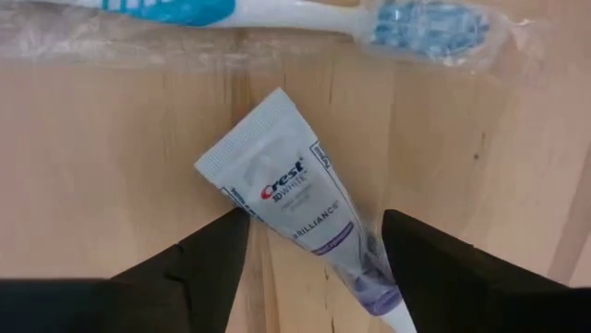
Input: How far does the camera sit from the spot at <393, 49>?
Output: 3.6 inches.
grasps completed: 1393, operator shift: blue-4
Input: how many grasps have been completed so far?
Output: 1393 grasps have been completed so far.
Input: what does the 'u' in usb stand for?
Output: universal
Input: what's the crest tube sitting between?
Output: it's between the two dark gripper fingers.
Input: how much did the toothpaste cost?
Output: can't tell from the photo
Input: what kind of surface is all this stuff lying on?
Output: it's lying on a light brown wooden surface.
